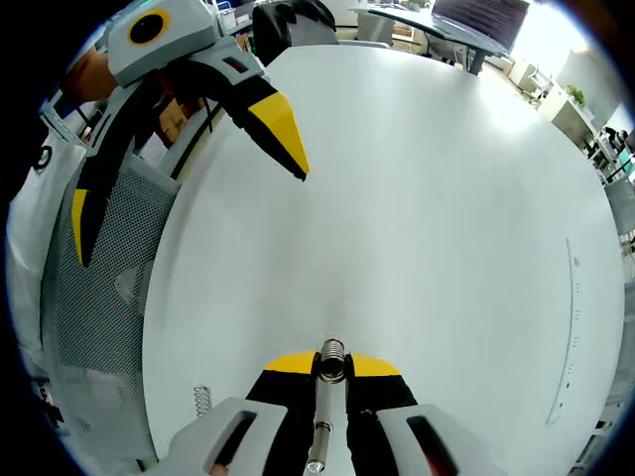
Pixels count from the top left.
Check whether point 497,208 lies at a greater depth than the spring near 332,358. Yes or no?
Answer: Yes
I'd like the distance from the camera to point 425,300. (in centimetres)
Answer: Approx. 16.1 centimetres
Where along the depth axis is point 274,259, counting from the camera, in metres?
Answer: Approx. 0.179 metres
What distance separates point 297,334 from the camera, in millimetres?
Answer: Approx. 161 millimetres
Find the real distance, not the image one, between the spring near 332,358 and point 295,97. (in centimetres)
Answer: Approx. 32.2 centimetres
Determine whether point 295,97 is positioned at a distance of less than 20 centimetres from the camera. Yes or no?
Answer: No
